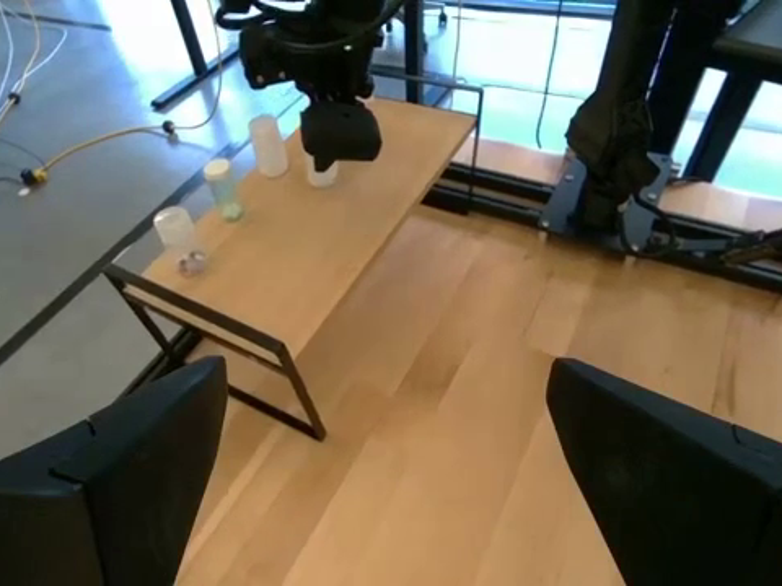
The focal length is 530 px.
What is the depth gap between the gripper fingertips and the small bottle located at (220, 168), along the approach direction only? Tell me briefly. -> The small bottle located at (220, 168) is 426mm ahead.
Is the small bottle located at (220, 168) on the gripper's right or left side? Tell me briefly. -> Left, judging by the image.
